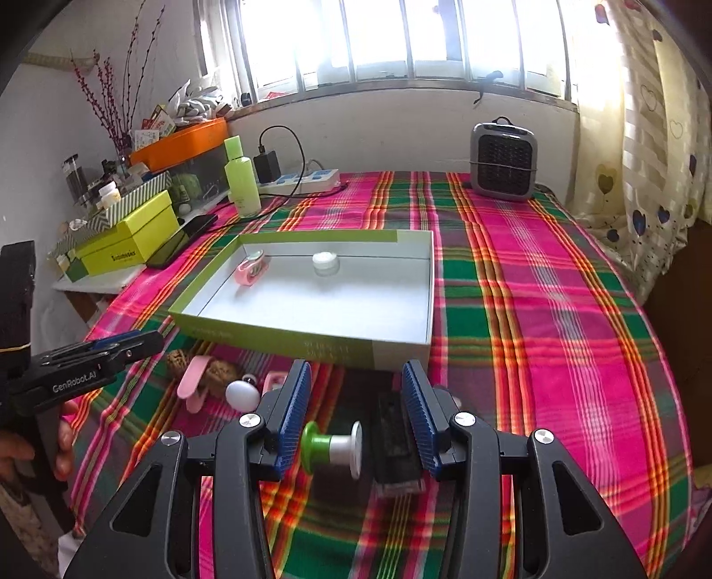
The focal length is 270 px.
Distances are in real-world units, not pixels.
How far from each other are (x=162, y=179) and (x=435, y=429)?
0.68 metres

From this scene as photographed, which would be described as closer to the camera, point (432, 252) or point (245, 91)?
point (432, 252)

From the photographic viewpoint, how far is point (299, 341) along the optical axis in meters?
0.19

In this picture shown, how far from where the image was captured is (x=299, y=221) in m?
0.41

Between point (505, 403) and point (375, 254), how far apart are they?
0.665ft

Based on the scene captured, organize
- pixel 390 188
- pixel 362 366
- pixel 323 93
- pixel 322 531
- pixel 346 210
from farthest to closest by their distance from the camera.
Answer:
pixel 323 93 > pixel 390 188 > pixel 346 210 > pixel 362 366 > pixel 322 531

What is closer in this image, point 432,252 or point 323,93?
point 432,252

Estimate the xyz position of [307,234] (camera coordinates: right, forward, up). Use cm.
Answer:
(-5.3, 30.5, 7.3)

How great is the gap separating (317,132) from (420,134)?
0.26 m

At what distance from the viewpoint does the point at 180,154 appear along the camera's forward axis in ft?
1.61

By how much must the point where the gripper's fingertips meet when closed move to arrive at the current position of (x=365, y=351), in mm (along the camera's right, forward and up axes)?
(7, 54, 1)

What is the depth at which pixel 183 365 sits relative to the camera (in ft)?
0.64

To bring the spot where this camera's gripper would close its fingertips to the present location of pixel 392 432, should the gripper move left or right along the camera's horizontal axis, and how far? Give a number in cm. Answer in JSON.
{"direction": "right", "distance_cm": 2.1}

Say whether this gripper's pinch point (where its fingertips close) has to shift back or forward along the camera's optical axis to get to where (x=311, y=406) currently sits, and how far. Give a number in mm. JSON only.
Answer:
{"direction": "forward", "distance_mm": 53}

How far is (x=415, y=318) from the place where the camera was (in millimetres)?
229

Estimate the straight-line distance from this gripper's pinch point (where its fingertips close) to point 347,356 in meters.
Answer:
0.06

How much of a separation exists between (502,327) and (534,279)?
8.8 centimetres

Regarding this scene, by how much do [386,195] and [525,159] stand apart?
253 millimetres

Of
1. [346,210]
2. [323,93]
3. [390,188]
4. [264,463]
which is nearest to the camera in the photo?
[264,463]

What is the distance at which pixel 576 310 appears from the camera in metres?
0.20

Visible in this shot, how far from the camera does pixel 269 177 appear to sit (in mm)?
531

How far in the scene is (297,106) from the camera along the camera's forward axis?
0.56 m

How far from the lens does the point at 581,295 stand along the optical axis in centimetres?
21.7

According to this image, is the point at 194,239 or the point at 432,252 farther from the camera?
the point at 194,239

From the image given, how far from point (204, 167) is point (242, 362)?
2.005 feet

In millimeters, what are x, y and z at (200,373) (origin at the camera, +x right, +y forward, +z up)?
(-121, 187, -58)

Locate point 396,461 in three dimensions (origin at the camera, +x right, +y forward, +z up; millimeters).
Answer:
(23, 128, -87)
